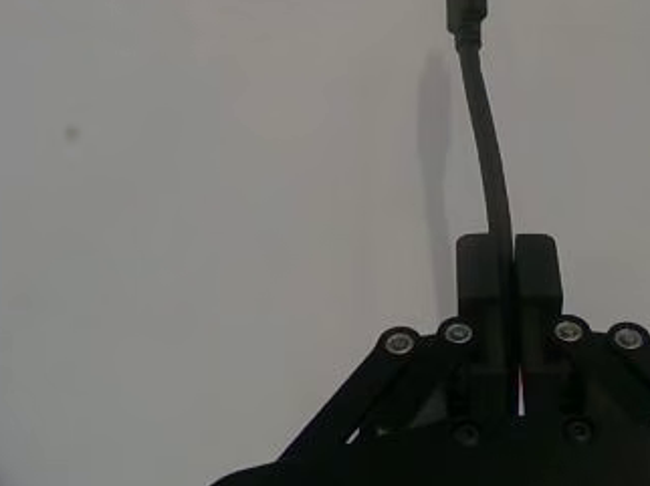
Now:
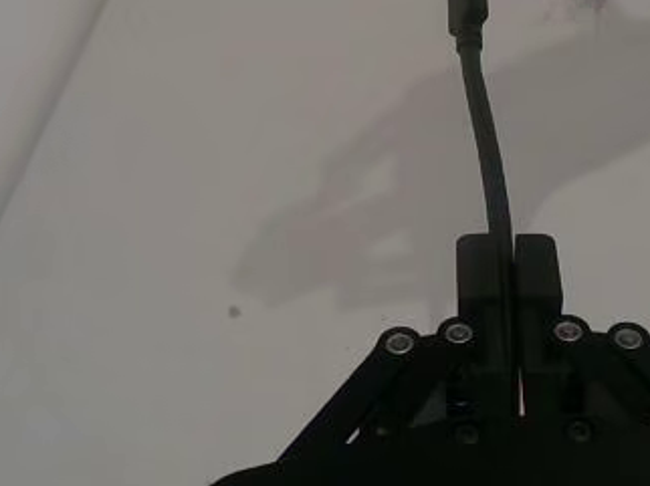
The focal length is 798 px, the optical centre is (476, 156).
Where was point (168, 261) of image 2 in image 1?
[6, 76]
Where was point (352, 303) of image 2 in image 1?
[199, 116]
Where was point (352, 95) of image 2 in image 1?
out of view
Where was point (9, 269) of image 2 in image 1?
out of view
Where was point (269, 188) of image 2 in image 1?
[122, 5]
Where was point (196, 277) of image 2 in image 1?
[36, 91]
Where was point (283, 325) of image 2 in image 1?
[124, 137]
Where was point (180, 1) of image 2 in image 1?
out of view
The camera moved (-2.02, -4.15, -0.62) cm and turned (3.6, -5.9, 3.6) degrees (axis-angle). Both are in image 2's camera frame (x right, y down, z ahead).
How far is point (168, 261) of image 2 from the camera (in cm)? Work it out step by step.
In image 1: (6, 76)
Lens distortion: small
Without the rotation = (6, 76) rotated by (-3.6, 5.9, -3.6) degrees = (110, 155)
Disparity in y = 155 - 261 = -106 px
Pixels from centre = 155 - 156 = -1 px
Depth = (focal length * move down - pixels from centre * move ahead) / disparity = (798 * (-4.15) - (-1) * (-0.62)) / (-106) = (-3311.7 - 0.62) / (-106) = -3312.32 / (-106) = 31.2 cm
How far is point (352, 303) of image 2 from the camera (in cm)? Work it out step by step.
In image 1: (199, 116)
Lens distortion: small
Without the rotation = (199, 116) rotated by (-3.6, 5.9, -3.6) degrees = (288, 181)
Disparity in y = 181 - 303 = -122 px
Pixels from centre = 181 - 156 = 25 px
Depth = (focal length * move down - pixels from centre * move ahead) / disparity = (798 * (-4.15) - 25 * (-0.62)) / (-122) = (-3311.7 - (-15.5)) / (-122) = -3296.2 / (-122) = 27.0 cm
